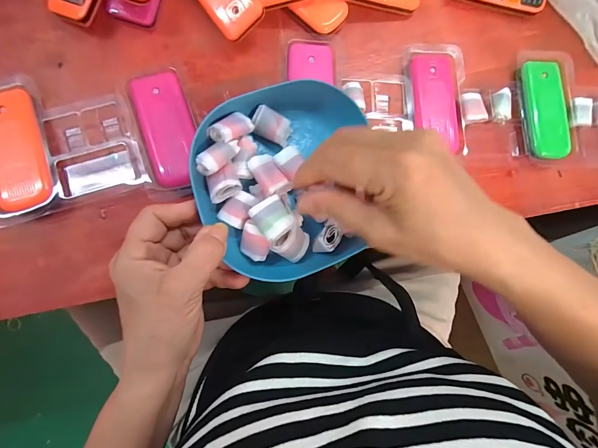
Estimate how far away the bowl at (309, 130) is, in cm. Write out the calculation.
Edges: (278, 83), (278, 282)
Physical span across the view: about 15.5 cm
Span in the image = 282 - 83 = 199 px
Focal length: about 310 px
Depth = focal length * physical span / span in the image = 310 * 15.5 / 199 = 24.1 cm
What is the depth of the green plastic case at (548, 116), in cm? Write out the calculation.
Edges: (536, 61), (552, 159)
Physical span across the view: about 10.5 cm
Span in the image = sqrt((552 - 536)^2 + (159 - 61)^2) = 99 px
Depth = focal length * physical span / span in the image = 310 * 10.5 / 99 = 32.9 cm
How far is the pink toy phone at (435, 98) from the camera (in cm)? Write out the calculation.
Edges: (445, 54), (454, 153)
Physical span across the view: about 10.1 cm
Span in the image = sqrt((454 - 445)^2 + (153 - 54)^2) = 99 px
Depth = focal length * physical span / span in the image = 310 * 10.1 / 99 = 31.6 cm
